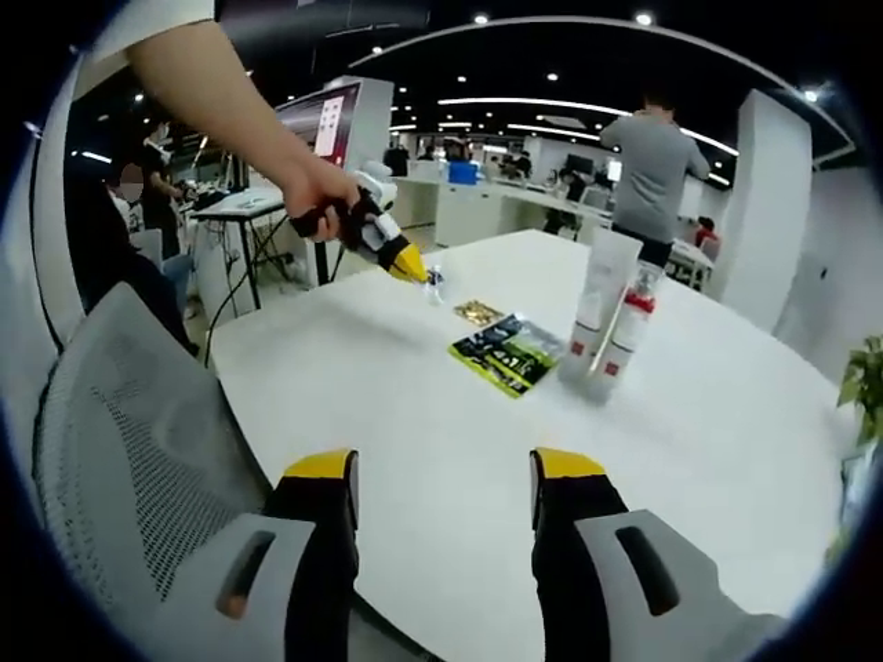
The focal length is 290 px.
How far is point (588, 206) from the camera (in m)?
2.988
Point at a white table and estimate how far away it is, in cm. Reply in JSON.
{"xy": [414, 414], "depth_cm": 28.8}
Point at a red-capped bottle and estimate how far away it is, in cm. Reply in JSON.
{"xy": [628, 331], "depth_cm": 26.4}
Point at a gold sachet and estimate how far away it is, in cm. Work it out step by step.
Pixel: (479, 312)
Endpoints: (460, 305), (494, 321)
Apparent size = sqrt((494 - 460)^2 + (321 - 305)^2) = 38 px
Actual size: about 6.5 cm
Distance from the camera = focal length * actual size / apparent size = 290 * 6.5 / 38 = 49.6 cm
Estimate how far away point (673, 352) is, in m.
0.419
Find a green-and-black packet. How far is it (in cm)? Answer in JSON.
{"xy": [509, 353], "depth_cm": 38.5}
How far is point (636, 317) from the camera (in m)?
0.261
